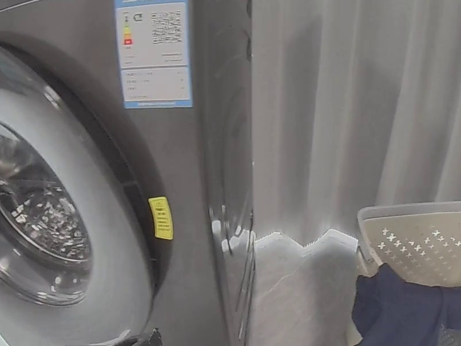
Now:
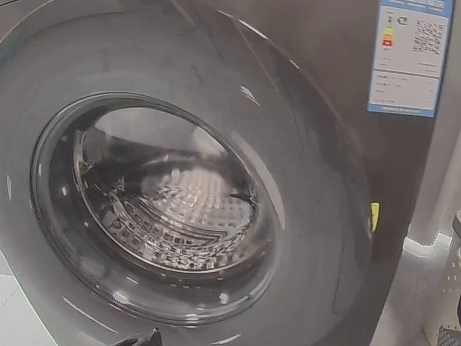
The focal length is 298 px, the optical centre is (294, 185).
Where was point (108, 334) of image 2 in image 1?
[16, 313]
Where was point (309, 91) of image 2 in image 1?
[79, 97]
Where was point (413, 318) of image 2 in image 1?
[338, 320]
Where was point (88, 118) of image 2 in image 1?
out of view
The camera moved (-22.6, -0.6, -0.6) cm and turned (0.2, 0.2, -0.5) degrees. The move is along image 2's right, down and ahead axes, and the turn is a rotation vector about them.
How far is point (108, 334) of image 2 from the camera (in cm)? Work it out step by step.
Same point in image 1: (16, 313)
Lens distortion: too large to triangulate
Estimated depth ≈ 41.4 cm
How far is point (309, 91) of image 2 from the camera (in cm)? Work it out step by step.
Same point in image 1: (79, 97)
Lens distortion: too large to triangulate
Estimated depth ≈ 25.5 cm
